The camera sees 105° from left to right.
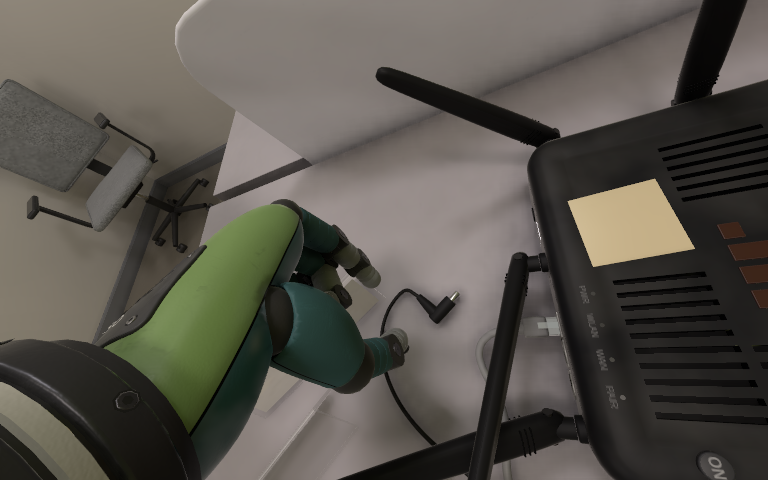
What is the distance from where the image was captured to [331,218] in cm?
37.2

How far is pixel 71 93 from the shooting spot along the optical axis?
1692 millimetres

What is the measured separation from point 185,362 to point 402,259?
0.24 meters

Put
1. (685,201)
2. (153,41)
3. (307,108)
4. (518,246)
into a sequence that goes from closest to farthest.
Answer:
1. (685,201)
2. (518,246)
3. (307,108)
4. (153,41)

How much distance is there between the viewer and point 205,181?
2.13 meters

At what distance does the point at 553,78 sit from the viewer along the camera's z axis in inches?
11.95

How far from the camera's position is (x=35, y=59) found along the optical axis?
4.975 ft

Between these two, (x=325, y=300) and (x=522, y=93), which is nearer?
(x=325, y=300)

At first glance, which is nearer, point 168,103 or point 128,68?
point 128,68

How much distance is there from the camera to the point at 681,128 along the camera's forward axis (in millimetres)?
177

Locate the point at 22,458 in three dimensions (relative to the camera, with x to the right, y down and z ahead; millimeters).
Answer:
(-49, 30, 40)

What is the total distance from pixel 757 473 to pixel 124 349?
0.22 metres

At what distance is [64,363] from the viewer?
0.05 metres

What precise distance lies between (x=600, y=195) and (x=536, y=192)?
0.04m

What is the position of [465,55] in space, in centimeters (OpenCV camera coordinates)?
(8.2, -18.5, 29.8)

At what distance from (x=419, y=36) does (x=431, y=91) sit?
4.66 inches

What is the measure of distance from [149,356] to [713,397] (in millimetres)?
217

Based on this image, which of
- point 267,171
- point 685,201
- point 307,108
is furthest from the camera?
point 267,171

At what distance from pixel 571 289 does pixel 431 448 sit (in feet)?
0.39

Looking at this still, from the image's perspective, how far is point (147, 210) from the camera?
7.489ft

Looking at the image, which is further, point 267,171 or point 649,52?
point 267,171

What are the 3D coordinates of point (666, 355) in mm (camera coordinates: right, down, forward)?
(136, 55, 143)

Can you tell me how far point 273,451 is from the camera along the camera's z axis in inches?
11.23
